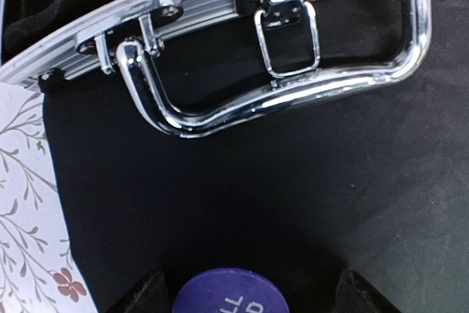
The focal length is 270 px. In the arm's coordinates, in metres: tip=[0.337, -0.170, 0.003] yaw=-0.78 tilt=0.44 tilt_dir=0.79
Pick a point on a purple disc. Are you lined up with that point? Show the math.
Purple disc: at (224, 305)
Where the gripper would land: (252, 286)
Gap right in the image ≈ -0.011 m
Gap up in the image ≈ -0.008 m
Image right, in the arm's axes = (cos(yaw), sin(yaw)) = (cos(-0.78), sin(-0.78)) = (0.711, -0.703)
Image up, in the arm's axes = (-sin(yaw), cos(yaw)) = (0.703, 0.711)
Move = gap right × image right + gap up × image up = -0.011 × (0.711, -0.703) + (-0.008) × (0.703, 0.711) = (-0.013, 0.002) m
Target = tip + move = (0.337, -0.170) + (-0.013, 0.002) = (0.324, -0.168) m
Length of the move = √((-0.013)² + 0.002²) = 0.013 m
Lined up (within 0.02 m)? 0.013 < 0.02, so yes
